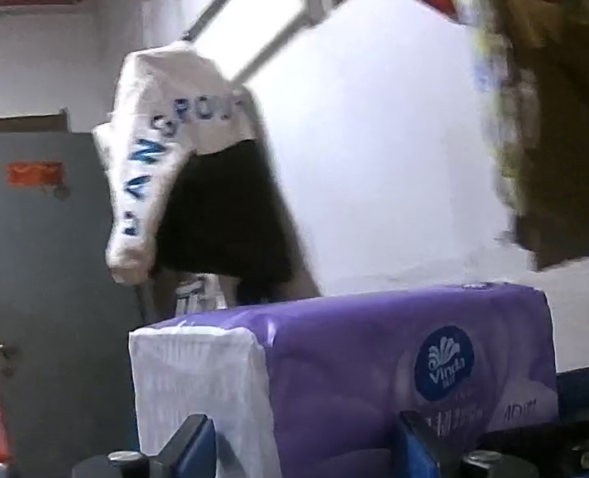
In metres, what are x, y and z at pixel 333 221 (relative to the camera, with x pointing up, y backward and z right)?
(0.041, -1.423, 0.090)

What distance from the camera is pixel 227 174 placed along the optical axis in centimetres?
157.2

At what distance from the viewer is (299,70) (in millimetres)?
1493

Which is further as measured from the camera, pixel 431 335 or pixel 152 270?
pixel 152 270

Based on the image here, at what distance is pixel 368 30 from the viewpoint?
125.8 cm

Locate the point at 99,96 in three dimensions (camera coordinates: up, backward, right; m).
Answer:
(0.768, -3.116, -1.030)

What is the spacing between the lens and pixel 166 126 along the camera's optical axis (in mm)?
1434

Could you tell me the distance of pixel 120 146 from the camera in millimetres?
1415

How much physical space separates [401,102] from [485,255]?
355 millimetres

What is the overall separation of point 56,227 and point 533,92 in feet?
8.184

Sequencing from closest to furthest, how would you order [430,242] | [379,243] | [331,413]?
1. [331,413]
2. [430,242]
3. [379,243]

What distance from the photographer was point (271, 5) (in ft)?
5.162

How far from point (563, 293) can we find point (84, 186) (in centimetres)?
240.0

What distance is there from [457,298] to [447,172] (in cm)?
97.5

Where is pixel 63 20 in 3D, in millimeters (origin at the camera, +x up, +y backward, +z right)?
(1225, -3098, -1269)

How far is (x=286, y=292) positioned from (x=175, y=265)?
0.322m

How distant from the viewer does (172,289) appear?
2.697 m

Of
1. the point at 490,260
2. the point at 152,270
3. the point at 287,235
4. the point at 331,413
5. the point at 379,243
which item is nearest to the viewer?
the point at 331,413

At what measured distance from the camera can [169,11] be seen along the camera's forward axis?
2212 mm

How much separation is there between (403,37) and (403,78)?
86mm

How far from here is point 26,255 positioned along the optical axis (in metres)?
2.598

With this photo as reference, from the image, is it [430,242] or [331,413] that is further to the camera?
[430,242]
